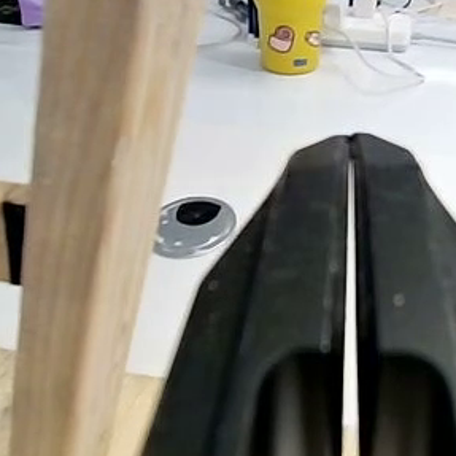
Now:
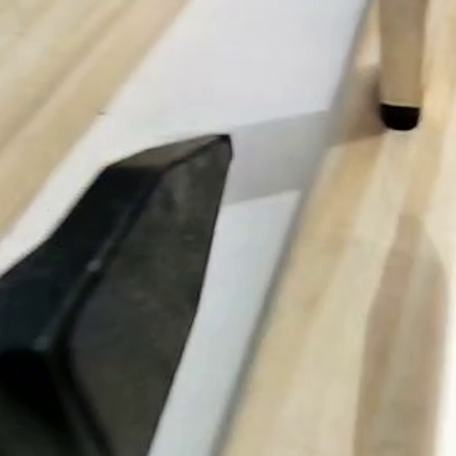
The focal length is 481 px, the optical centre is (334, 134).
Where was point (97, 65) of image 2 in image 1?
out of view
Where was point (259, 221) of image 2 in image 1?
out of view
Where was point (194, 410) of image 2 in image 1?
out of view
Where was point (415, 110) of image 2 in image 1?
out of view
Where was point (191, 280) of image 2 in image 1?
on the gripper
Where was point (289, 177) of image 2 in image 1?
out of view
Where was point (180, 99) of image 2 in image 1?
out of view
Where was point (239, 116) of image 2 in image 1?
out of view
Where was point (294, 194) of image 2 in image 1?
out of view
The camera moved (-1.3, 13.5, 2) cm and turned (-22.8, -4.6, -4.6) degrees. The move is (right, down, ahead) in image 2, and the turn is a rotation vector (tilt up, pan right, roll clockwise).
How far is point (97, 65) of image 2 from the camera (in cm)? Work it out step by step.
Same point in image 1: out of view, so can't triangulate
Depth ≈ 14.2 cm
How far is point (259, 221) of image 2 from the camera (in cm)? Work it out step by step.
Same point in image 1: out of view, so can't triangulate
Depth ≈ 13.0 cm
